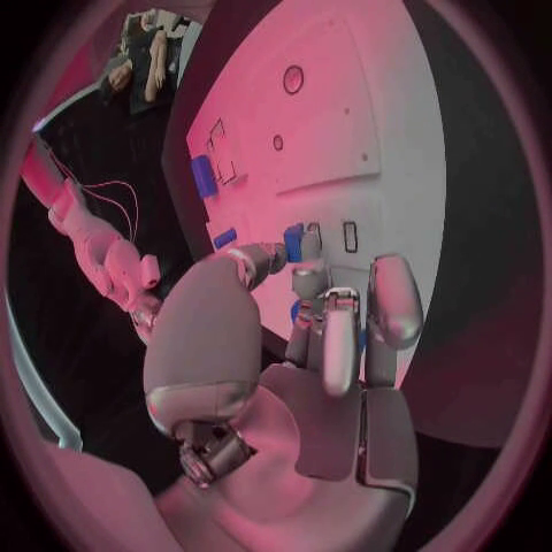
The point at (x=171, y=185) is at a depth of 458 mm.
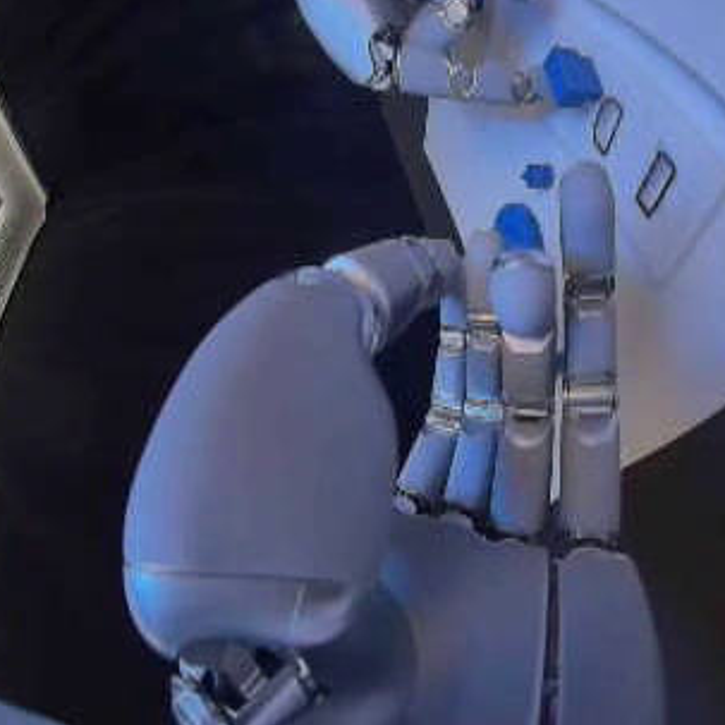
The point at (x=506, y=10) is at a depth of 163 mm.
